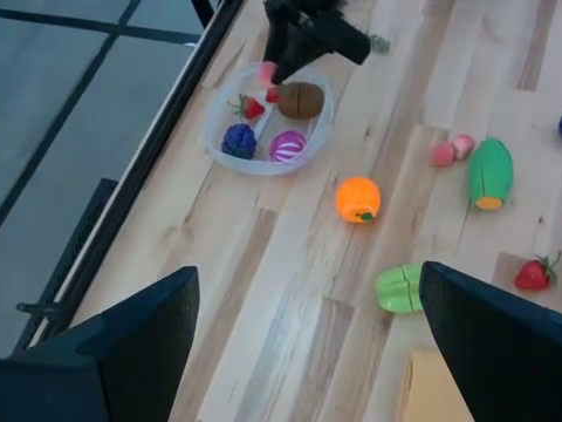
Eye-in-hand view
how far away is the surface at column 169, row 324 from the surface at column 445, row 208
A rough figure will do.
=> 445 millimeters
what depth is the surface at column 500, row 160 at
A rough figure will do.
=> 433 millimeters
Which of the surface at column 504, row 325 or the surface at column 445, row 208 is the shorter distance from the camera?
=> The surface at column 504, row 325
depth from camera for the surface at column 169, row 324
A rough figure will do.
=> 83 millimeters
